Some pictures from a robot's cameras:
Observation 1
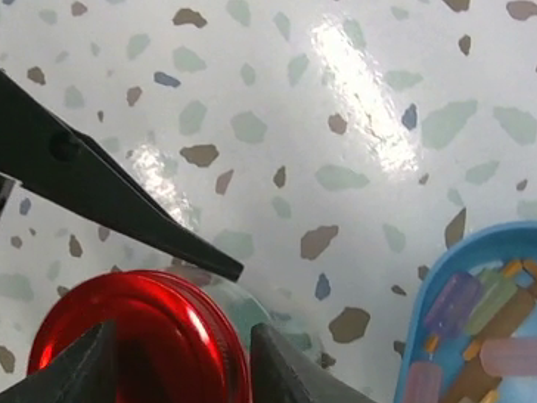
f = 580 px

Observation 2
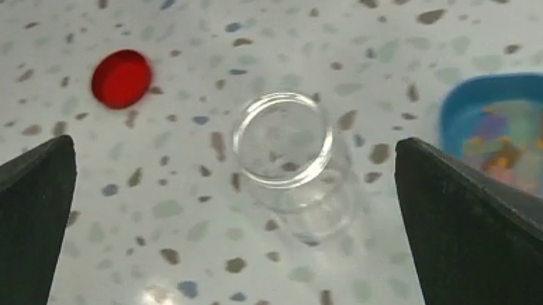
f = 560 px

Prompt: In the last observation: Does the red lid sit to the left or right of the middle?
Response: Left

